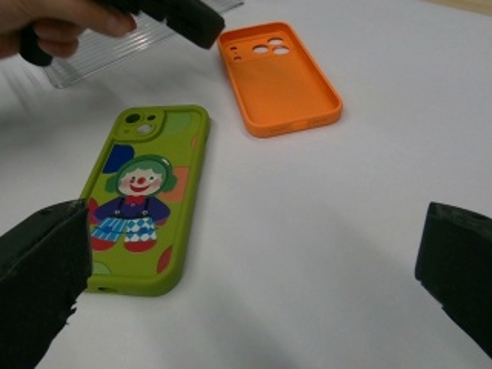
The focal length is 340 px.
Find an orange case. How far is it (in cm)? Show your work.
Position in the image: (288, 99)
Edges: (235, 92), (315, 64)
Apparent size = sqrt((315 - 235)^2 + (92 - 64)^2) = 85 px
Physical size: about 7.4 cm
Distance = focal length * physical size / apparent size = 340 * 7.4 / 85 = 29.6 cm
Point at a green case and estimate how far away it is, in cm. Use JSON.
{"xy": [139, 192], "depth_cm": 21.6}
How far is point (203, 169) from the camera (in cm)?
23.8
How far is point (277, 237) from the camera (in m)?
0.195
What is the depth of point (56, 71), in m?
0.356
